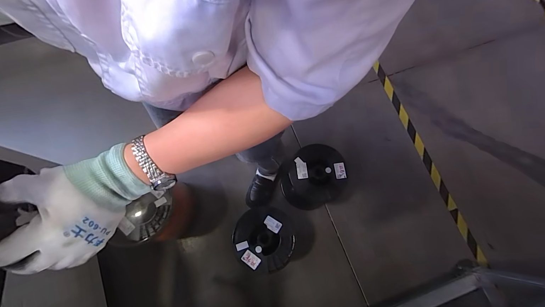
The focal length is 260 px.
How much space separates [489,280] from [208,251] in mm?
1110

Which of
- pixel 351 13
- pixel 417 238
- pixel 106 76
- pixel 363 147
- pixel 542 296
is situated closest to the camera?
pixel 351 13

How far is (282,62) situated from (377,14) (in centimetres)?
7.1

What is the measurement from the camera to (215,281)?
3.646ft

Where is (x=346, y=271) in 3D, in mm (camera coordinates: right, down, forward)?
(318, 510, 1140)

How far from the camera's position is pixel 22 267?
0.245m

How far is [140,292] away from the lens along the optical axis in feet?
3.425

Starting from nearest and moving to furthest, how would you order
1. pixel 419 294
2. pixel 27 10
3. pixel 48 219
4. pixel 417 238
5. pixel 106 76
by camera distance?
pixel 27 10 → pixel 48 219 → pixel 106 76 → pixel 419 294 → pixel 417 238

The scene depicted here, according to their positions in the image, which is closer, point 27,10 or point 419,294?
point 27,10

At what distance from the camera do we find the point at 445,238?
116.3 centimetres

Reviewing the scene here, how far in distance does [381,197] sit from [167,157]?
1.148 metres

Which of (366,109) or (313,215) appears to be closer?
(313,215)

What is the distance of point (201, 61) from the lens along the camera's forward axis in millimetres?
176

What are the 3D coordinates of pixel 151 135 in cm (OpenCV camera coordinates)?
(-12.8, -1.8, 27.8)

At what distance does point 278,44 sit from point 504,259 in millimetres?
1465

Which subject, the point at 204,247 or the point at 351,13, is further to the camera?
the point at 204,247

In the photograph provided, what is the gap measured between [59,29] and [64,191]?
151 millimetres

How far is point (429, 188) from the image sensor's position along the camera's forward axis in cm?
123.5

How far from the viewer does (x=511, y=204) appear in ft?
3.697

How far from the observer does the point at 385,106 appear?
136.2 centimetres

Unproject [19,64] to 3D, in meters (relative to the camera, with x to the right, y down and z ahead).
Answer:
(-1.168, -0.409, 1.218)

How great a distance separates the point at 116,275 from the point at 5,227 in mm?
929

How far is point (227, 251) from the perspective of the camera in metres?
1.159
